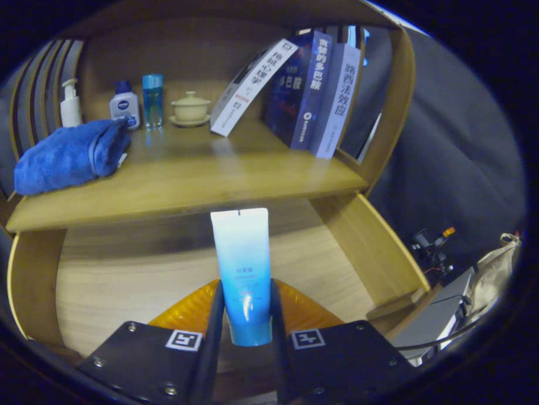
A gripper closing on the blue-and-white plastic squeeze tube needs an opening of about 3.3 cm.
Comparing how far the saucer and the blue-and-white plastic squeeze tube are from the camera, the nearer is the blue-and-white plastic squeeze tube.
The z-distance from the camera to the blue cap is 23.8 cm.
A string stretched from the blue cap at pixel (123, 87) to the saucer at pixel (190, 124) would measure 18.3 cm.
